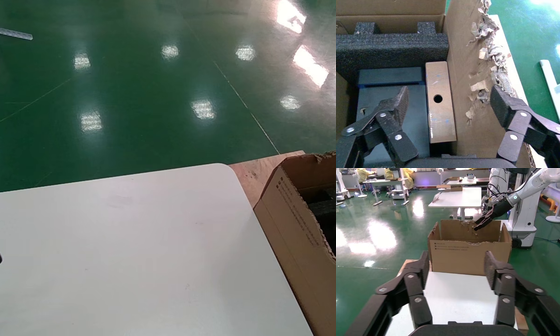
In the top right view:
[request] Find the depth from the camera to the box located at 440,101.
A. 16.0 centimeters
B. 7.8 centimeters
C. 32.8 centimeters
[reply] C.
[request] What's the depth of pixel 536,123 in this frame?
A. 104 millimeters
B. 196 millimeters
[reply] A.
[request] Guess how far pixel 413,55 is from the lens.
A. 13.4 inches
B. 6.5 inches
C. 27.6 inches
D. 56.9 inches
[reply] A.
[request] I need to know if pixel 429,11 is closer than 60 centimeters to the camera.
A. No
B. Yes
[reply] B.
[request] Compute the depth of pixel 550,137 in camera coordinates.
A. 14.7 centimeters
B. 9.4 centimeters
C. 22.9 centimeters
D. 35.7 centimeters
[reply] B.
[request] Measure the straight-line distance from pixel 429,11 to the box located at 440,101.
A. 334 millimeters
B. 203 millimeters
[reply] B.
